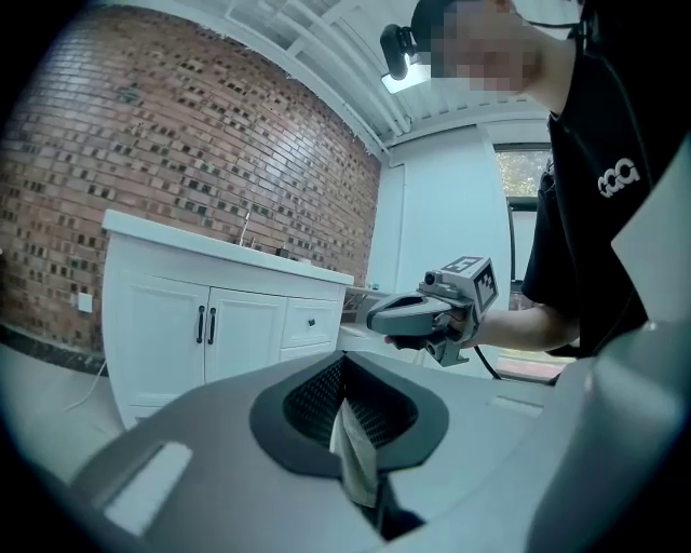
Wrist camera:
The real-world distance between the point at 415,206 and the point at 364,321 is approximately 1.34 meters.
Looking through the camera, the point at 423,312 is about 0.18 meters away.
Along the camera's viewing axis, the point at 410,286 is 1.51 meters out.
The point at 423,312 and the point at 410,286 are 1.44 meters apart.
